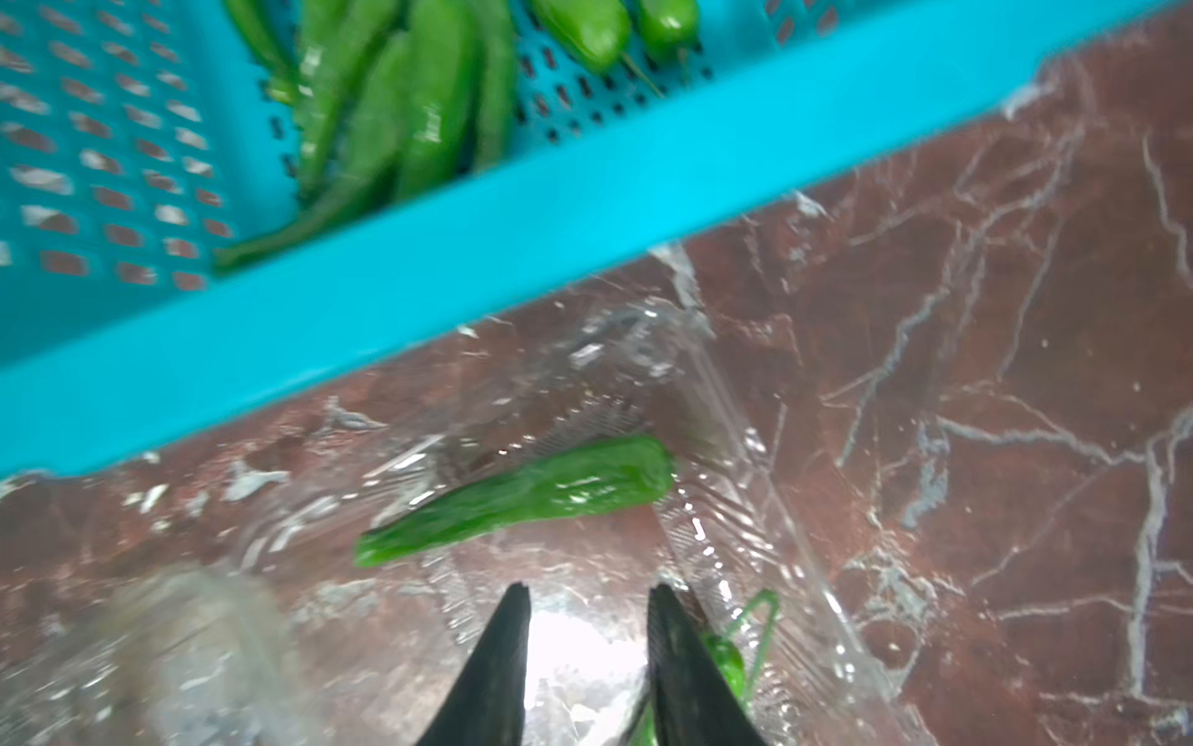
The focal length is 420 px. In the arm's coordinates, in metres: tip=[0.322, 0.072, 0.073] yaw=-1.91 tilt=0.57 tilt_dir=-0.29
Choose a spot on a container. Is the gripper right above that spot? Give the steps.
Container: pixel (387, 625)
Going straight down, the gripper lands at: (594, 531)
Gap right in the picture ≈ -0.077 m
Gap up in the picture ≈ -0.034 m
Picture right, in the arm's axes = (cos(yaw), sin(yaw)) = (cos(-1.91), sin(-1.91)) = (-0.333, -0.943)
Picture up, in the arm's axes = (-sin(yaw), cos(yaw)) = (0.943, -0.333)
Move = gap right * picture right + gap up * picture up = -0.077 * (-0.333, -0.943) + (-0.034) * (0.943, -0.333) = (-0.006, 0.084) m
Target = tip + move = (0.322, 0.072) + (-0.006, 0.084) = (0.316, 0.156) m
Distance to move = sqrt((-0.006)^2 + 0.084^2) = 0.084 m
Lined up (within 0.02 m)? 0.084 >= 0.02, so no
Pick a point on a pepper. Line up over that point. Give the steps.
Pepper: pixel (611, 475)
Going straight down, the gripper lands at: (594, 531)
Gap right in the picture ≈ 0.006 m
Gap up in the picture ≈ 0.022 m
Picture right, in the arm's axes = (cos(yaw), sin(yaw)) = (cos(-1.91), sin(-1.91)) = (-0.333, -0.943)
Picture up, in the arm's axes = (-sin(yaw), cos(yaw)) = (0.943, -0.333)
Move = gap right * picture right + gap up * picture up = 0.006 * (-0.333, -0.943) + 0.022 * (0.943, -0.333) = (0.019, -0.013) m
Target = tip + move = (0.322, 0.072) + (0.019, -0.013) = (0.341, 0.059) m
Distance to move = sqrt(0.019^2 + (-0.013)^2) = 0.023 m
Already lined up (within 0.02 m)? 0.023 >= 0.02, so no
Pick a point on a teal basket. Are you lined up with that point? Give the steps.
Teal basket: pixel (146, 133)
Going straight down, the gripper lands at: (594, 531)
Gap right in the picture ≈ -0.143 m
Gap up in the picture ≈ 0.122 m
Picture right, in the arm's axes = (cos(yaw), sin(yaw)) = (cos(-1.91), sin(-1.91)) = (-0.333, -0.943)
Picture up, in the arm's axes = (-sin(yaw), cos(yaw)) = (0.943, -0.333)
Move = gap right * picture right + gap up * picture up = -0.143 * (-0.333, -0.943) + 0.122 * (0.943, -0.333) = (0.163, 0.094) m
Target = tip + move = (0.322, 0.072) + (0.163, 0.094) = (0.485, 0.166) m
Distance to move = sqrt(0.163^2 + 0.094^2) = 0.188 m
Lined up (within 0.02 m)? 0.188 >= 0.02, so no
